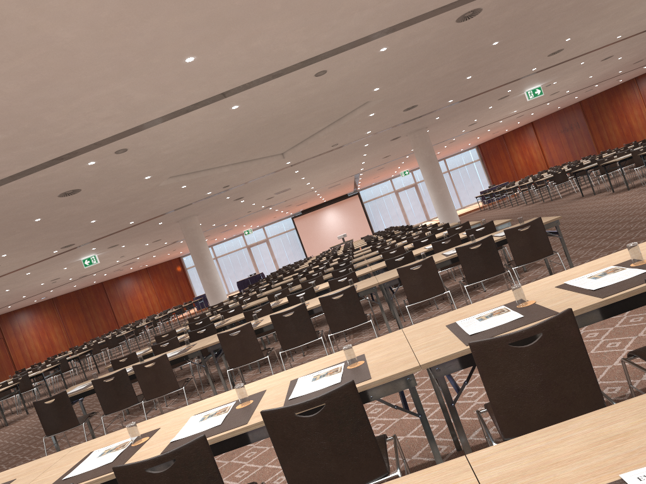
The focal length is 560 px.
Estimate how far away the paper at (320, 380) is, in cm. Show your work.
Edges: (289, 398), (344, 363)
Real size ~ 35.4 cm
Size in pixels = sqrt((344 - 289)**2 + (398 - 363)**2) = 65 px
Distance = focal length * real size / size in pixels = 560 * 35.4 / 65 = 305.0 cm
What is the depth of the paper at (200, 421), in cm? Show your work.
Edges: (171, 441), (236, 401)
Real size ~ 41.7 cm
Size in pixels = sqrt((236 - 171)**2 + (441 - 401)**2) = 76 px
Distance = focal length * real size / size in pixels = 560 * 41.7 / 76 = 307.3 cm
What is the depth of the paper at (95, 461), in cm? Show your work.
Edges: (63, 479), (135, 437)
Real size ~ 46.9 cm
Size in pixels = sqrt((135 - 63)**2 + (479 - 437)**2) = 83 px
Distance = focal length * real size / size in pixels = 560 * 46.9 / 83 = 316.4 cm
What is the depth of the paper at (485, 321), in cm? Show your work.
Edges: (456, 322), (523, 316)
Real size ~ 35.9 cm
Size in pixels = sqrt((523 - 456)**2 + (322 - 316)**2) = 67 px
Distance = focal length * real size / size in pixels = 560 * 35.9 / 67 = 300.1 cm
